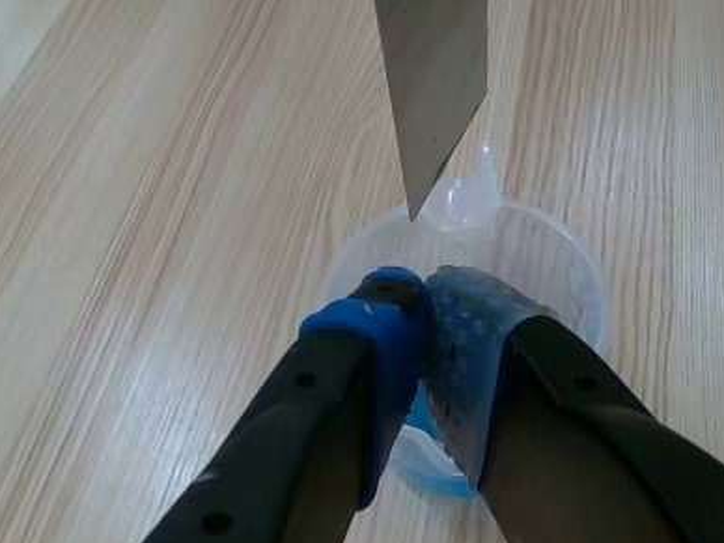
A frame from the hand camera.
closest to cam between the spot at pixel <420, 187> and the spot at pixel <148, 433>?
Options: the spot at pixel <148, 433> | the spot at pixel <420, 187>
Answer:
the spot at pixel <420, 187>
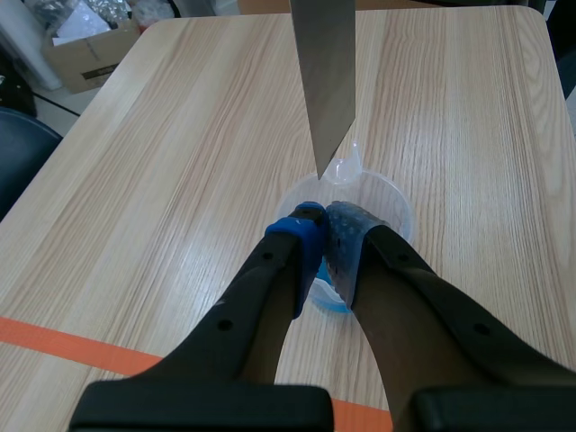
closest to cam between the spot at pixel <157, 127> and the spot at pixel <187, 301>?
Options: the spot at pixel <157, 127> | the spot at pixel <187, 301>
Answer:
the spot at pixel <187, 301>
